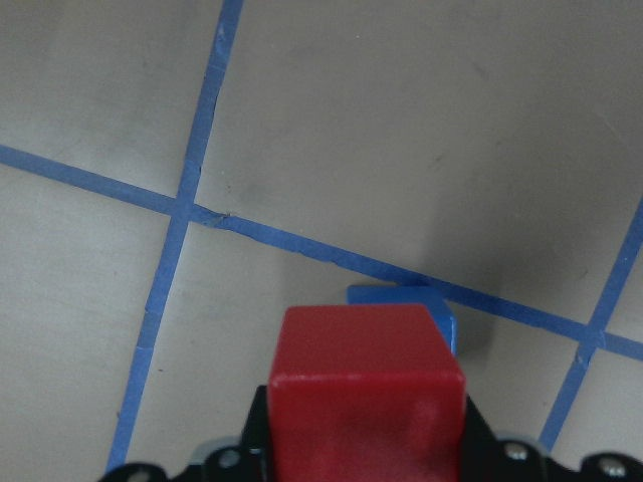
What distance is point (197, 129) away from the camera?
24.7 centimetres

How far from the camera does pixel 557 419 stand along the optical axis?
268 mm

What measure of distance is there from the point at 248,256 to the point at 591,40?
8.20 inches

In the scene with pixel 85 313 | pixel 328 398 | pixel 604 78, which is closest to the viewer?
pixel 328 398

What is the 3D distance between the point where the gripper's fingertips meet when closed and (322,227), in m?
0.114

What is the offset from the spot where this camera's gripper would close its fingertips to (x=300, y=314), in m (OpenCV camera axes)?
(-0.020, -0.032, 0.002)

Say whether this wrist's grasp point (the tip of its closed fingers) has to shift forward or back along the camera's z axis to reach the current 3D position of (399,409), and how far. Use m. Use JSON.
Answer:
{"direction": "back", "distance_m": 0.037}

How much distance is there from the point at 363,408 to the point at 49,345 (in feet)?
0.734

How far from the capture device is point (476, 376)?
0.265 meters

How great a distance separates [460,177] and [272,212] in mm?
102

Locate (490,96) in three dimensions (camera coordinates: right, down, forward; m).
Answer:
(0.086, -0.074, 0.239)

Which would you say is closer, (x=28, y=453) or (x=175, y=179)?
(x=175, y=179)

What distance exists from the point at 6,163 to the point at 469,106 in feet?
0.818

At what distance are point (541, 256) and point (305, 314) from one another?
0.505 feet

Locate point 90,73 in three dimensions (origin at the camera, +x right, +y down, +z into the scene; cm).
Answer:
(-12.2, -8.7, 24.3)

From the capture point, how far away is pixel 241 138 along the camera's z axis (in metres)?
0.247

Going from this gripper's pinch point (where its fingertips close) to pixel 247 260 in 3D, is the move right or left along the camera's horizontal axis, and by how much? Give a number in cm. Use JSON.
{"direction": "left", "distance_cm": 5.4}

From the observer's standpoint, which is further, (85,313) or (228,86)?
(85,313)

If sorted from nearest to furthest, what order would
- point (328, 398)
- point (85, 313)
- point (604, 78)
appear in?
point (328, 398)
point (604, 78)
point (85, 313)

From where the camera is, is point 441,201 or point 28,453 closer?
point 441,201

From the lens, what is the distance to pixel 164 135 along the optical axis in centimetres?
24.8

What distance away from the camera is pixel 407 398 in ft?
0.401

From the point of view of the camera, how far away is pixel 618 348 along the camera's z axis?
0.259m

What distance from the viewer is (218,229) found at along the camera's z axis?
255mm

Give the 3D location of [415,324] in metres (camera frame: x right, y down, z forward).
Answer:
(0.029, 0.027, 0.148)

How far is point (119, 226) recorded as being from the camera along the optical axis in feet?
0.842

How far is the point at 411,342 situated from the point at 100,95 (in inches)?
8.20
